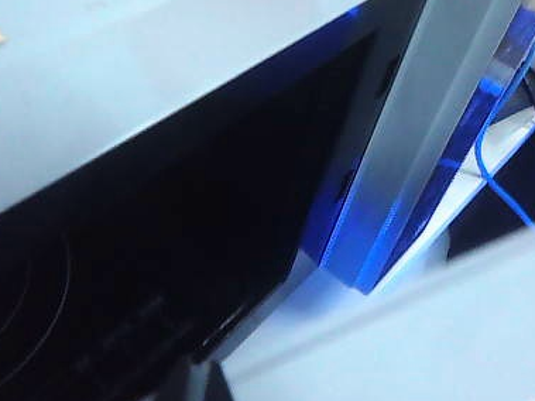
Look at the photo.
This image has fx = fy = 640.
Question: how far left-right is the microwave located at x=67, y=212 relative to the hand
Measure in cm.
Answer: Best guess: 3.5 centimetres to the left.

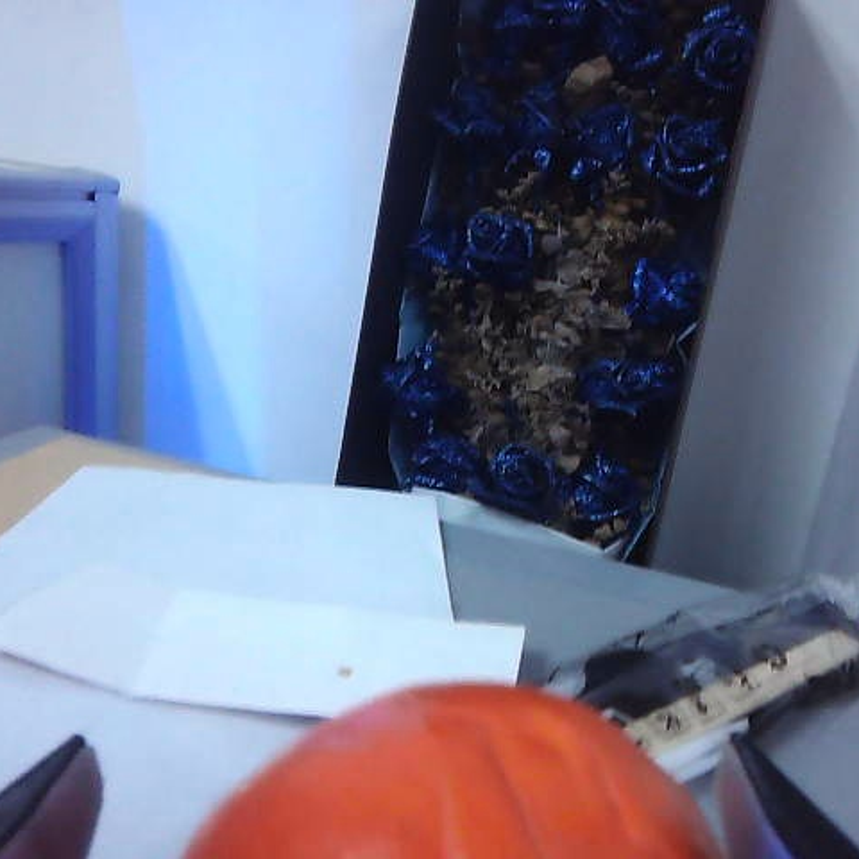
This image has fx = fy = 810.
Question: how far left-right is the white paper located at x=212, y=648 relative to the hand
Measure in cm.
Answer: Best guess: 6.9 centimetres to the left.

